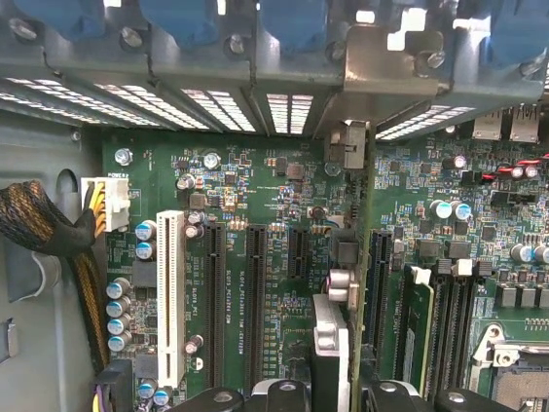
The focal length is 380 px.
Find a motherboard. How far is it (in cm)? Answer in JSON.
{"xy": [244, 186], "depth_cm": 18.9}
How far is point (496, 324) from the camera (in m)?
0.206
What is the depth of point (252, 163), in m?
0.188
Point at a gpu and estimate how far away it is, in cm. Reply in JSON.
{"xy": [331, 361], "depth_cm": 12.2}
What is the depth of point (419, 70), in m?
0.080
